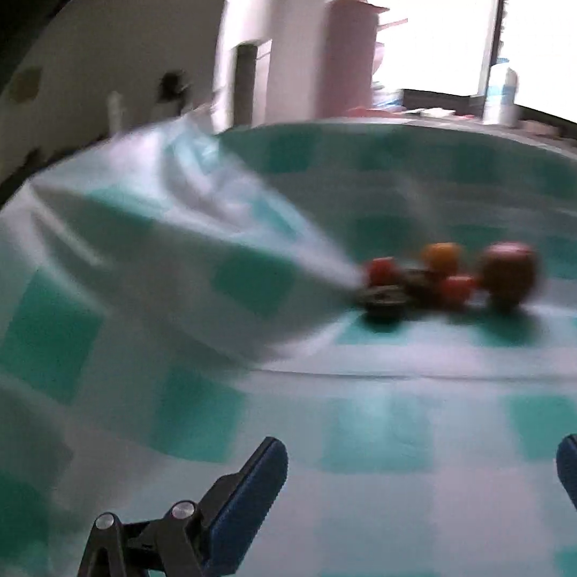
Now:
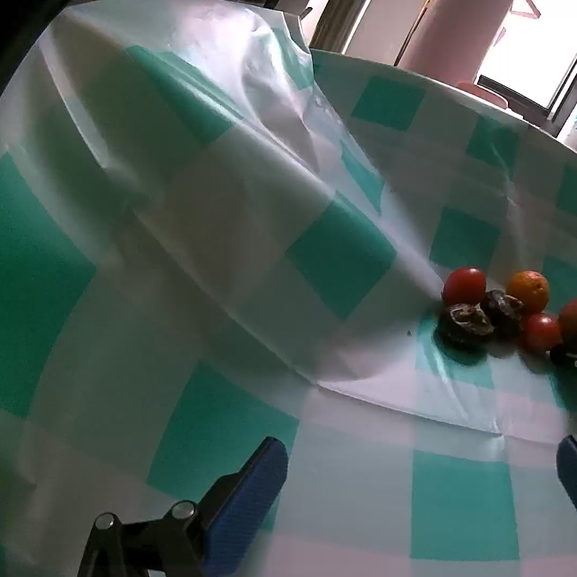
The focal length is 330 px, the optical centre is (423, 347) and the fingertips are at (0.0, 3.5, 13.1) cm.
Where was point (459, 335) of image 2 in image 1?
[378, 310]
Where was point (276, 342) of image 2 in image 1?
[224, 345]
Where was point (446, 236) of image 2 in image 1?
[361, 239]
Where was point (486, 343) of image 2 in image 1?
[406, 310]
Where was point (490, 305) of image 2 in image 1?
[403, 281]
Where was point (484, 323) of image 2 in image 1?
[399, 296]
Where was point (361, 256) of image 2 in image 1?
[278, 277]
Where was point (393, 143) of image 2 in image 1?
[300, 182]
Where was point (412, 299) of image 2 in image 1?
[332, 294]
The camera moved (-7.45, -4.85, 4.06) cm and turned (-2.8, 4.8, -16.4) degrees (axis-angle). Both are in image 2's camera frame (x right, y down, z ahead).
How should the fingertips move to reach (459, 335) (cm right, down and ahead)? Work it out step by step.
In image 1: (378, 310)
Lens distortion: small
Without the rotation = (378, 310) rotated by (2.8, -4.8, 16.4) degrees = (364, 278)
Parallax in x = 364 - 459 = -95 px
Pixels from centre = 364 - 423 = -59 px
Depth = (focal length * move right - pixels from centre * move ahead) / parallax = (330 * (-7.45) - (-59) * 4.06) / (-95) = (-2458.5 - (-239.54)) / (-95) = -2218.96 / (-95) = 23.4 cm
Right of the camera = (x - centre x) * depth / focal length = (459 - 423) * 23.4 / 330 = 2.6 cm
Down from the camera = (y - centre y) * depth / focal length = (335 - 347) * 23.4 / 330 = -0.9 cm
Offset = (right, down, depth) - fingertips = (2.6, -0.9, 23.4) - (0.0, 3.5, 13.1) = (2.6, -4.4, 10.3) cm
Is that point where the fingertips would close? no
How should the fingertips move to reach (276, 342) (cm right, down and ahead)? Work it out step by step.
In image 1: (224, 345)
Lens distortion: too large to triangulate
Depth by eye: about 13.9 cm
Right of the camera: about -6.7 cm
Down from the camera: about -0.2 cm
Offset = (right, down, depth) - fingertips = (-6.7, -0.2, 13.9) - (0.0, 3.5, 13.1) = (-6.7, -3.7, 0.8) cm
Is that point where the fingertips would close? no
